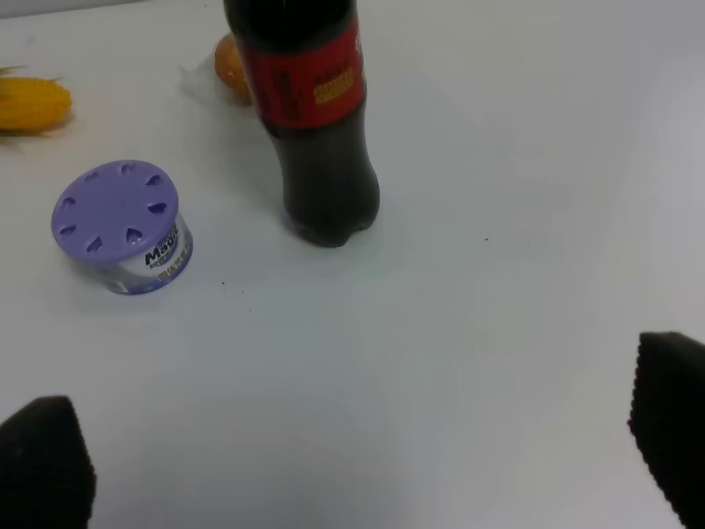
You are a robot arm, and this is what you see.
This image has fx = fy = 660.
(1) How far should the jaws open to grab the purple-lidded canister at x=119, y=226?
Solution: around 2.8 inches
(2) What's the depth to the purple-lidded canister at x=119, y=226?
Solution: around 16.3 inches
